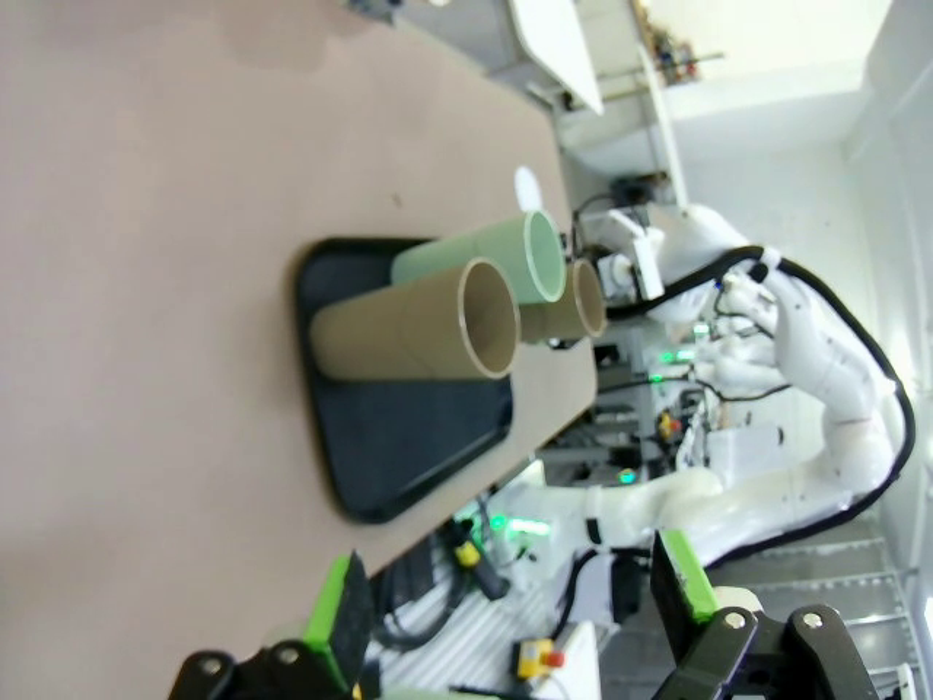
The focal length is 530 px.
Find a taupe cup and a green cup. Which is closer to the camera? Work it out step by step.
Taupe cup: at (445, 324), depth ≈ 35.0 cm
Green cup: at (522, 244), depth ≈ 44.7 cm
Comparison: 35.0 < 44.7
Answer: taupe cup
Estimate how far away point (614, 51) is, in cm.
323.4
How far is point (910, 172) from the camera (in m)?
2.704
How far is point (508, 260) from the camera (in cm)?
46.0
